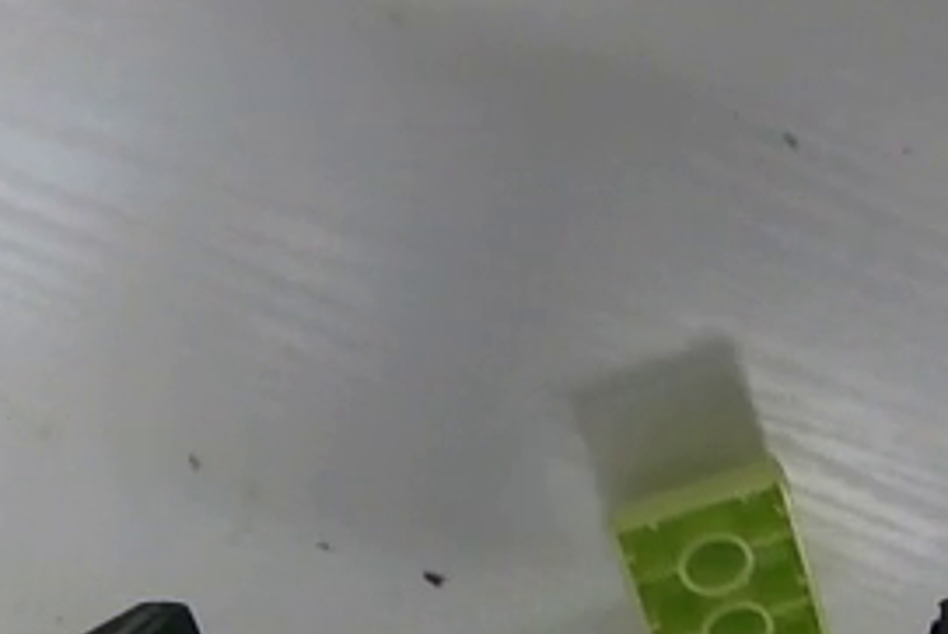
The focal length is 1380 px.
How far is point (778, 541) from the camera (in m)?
0.24
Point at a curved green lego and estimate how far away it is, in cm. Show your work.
Position in the image: (711, 548)
Endpoints: (645, 616), (804, 563)
Size in the image = √((804 - 645)² + (616 - 563)²) = 168 px
Real size ≈ 3.0 cm
Depth = focal length × real size / size in the image = 1380 × 3.0 / 168 = 24.6 cm
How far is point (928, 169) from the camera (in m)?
0.22
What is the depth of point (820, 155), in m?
0.22
